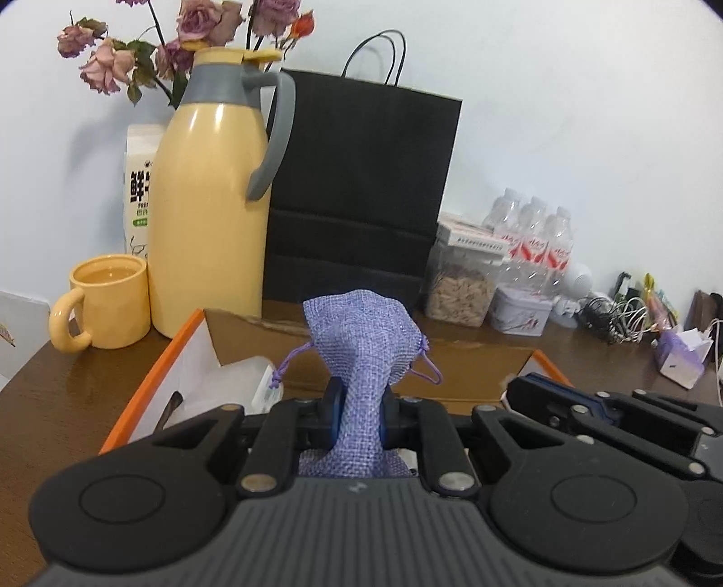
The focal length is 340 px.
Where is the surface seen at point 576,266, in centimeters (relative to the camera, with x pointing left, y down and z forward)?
(-44.1, -7.1, 57.8)

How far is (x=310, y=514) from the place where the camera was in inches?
1.99

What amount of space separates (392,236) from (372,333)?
1.097 feet

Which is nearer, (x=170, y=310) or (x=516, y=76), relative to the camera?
(x=170, y=310)

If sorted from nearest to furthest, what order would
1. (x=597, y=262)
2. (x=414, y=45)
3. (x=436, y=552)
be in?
(x=436, y=552) → (x=414, y=45) → (x=597, y=262)

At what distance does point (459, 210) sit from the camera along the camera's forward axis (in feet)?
1.87

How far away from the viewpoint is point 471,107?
49.1 centimetres

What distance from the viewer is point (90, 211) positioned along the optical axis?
496mm

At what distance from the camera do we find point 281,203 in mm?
437

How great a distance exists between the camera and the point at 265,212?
33.9 cm

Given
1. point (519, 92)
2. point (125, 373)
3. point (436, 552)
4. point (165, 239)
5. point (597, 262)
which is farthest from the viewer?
point (597, 262)

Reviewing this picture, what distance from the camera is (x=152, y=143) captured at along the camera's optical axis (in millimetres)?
332

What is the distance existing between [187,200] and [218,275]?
0.08 m

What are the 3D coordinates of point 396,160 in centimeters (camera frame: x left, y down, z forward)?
(-5.0, -18.8, 42.0)

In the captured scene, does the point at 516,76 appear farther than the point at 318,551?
Yes

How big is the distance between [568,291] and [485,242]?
310 mm

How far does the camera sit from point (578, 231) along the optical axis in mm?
598

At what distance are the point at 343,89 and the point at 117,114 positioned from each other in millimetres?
433

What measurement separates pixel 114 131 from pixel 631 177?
42.86 inches

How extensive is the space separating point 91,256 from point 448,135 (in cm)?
69.6

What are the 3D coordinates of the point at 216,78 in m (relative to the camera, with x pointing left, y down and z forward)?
(0.139, -0.217, 0.254)

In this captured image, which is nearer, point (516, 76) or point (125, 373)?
point (125, 373)

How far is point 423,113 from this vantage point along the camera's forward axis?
0.39 meters
